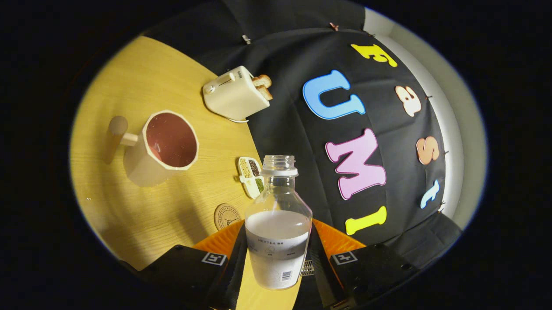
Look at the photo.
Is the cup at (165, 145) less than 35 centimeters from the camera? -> Yes
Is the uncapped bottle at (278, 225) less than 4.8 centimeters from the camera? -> No
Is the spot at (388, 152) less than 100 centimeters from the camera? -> Yes
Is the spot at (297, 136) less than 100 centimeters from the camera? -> Yes
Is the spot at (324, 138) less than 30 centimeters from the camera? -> No
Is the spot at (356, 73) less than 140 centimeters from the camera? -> Yes
